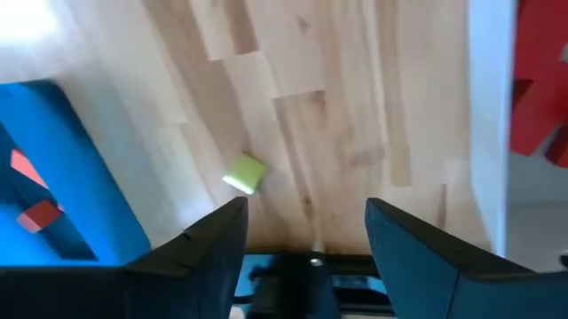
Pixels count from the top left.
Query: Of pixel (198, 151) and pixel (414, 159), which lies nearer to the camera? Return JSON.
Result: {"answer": "pixel (414, 159)"}
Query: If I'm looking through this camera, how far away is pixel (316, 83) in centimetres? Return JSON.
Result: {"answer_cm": 22.7}
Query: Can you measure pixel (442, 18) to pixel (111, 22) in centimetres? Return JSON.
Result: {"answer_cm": 25.8}
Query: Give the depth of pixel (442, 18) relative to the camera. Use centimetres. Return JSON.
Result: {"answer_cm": 18.6}
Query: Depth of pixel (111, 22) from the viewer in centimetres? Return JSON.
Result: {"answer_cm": 24.2}
